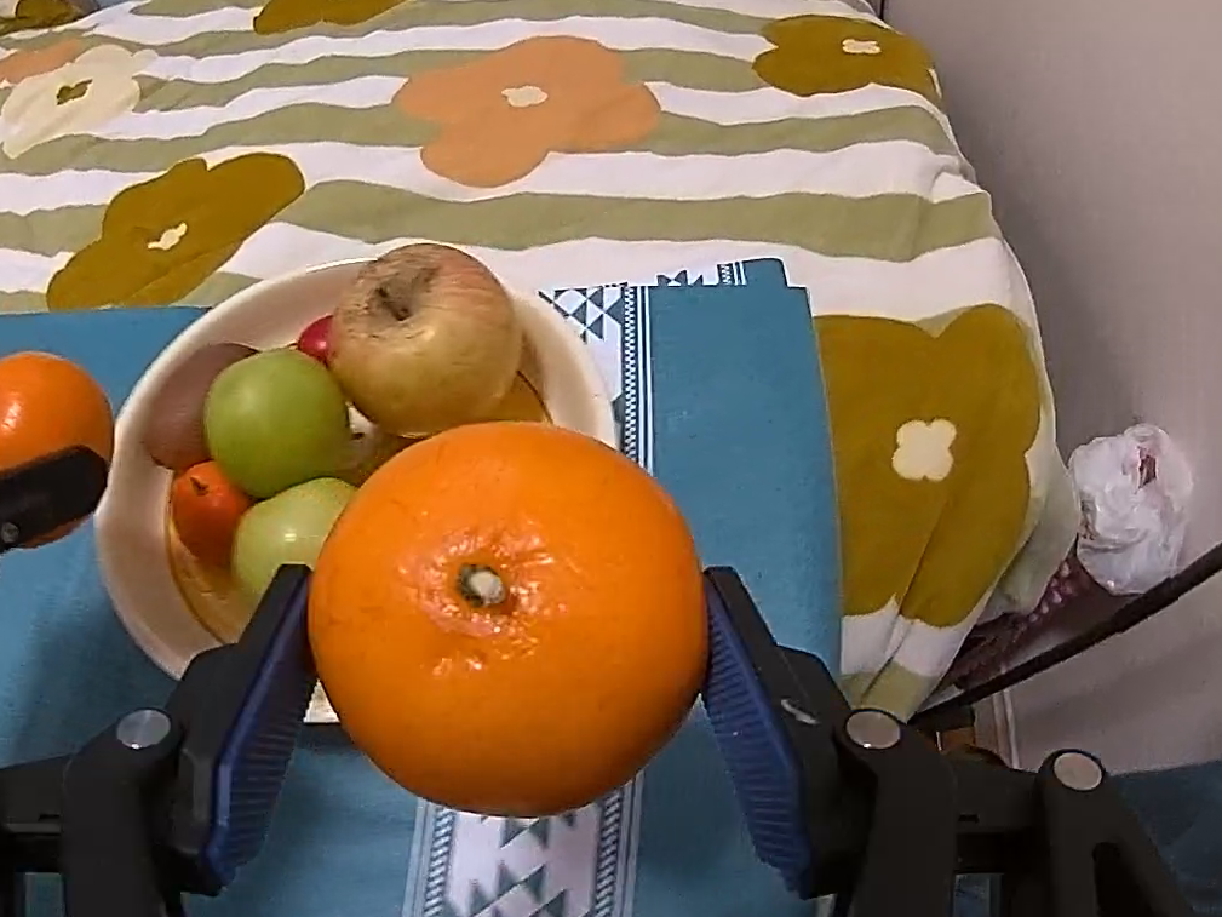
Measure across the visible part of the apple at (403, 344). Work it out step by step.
True span ≈ 6.9 cm
Edge pixels: (328, 365), (518, 313)
Span in the image = √((518 - 328)² + (365 - 313)²) = 197 px
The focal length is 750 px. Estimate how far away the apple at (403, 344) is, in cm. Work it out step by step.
Distance = focal length · true span / span in the image = 750 · 6.9 / 197 = 26.3 cm
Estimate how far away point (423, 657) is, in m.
0.087
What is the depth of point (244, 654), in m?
0.085
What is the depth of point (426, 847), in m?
0.205
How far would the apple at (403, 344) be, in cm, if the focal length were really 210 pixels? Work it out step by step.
Distance = focal length · true span / span in the image = 210 · 6.9 / 197 = 7.4 cm
